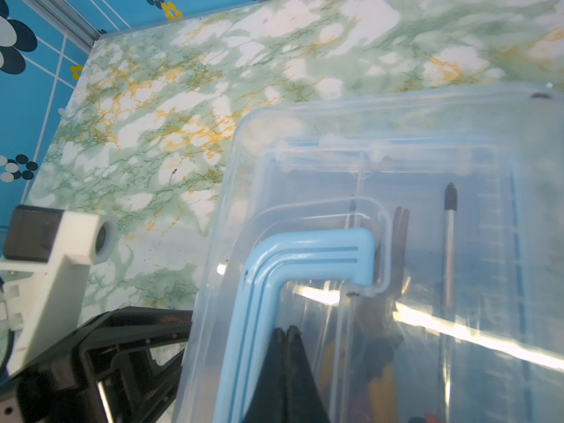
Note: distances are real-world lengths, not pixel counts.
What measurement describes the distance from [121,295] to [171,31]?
0.398 metres

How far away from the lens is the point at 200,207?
280mm

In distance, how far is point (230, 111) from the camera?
30.3 cm

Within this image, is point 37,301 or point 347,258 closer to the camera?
point 347,258

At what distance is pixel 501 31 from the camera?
0.703 feet

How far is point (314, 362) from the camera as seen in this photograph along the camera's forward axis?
0.612ft

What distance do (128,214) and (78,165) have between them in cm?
16.2

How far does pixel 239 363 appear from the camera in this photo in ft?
0.315

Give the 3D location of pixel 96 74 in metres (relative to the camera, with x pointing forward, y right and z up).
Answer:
(0.443, -0.354, 0.245)

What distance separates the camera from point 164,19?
1.443ft

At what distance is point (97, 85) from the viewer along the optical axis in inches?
16.94

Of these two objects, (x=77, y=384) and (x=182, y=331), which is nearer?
(x=77, y=384)

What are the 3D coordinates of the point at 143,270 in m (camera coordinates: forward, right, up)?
(0.286, -0.166, -0.066)

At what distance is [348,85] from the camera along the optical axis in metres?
0.254

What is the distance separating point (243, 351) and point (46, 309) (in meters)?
0.127

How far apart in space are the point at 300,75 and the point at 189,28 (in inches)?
9.53

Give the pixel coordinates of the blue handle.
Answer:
[309, 256]

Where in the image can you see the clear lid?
(474,175)

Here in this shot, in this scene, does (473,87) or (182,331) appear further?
(473,87)
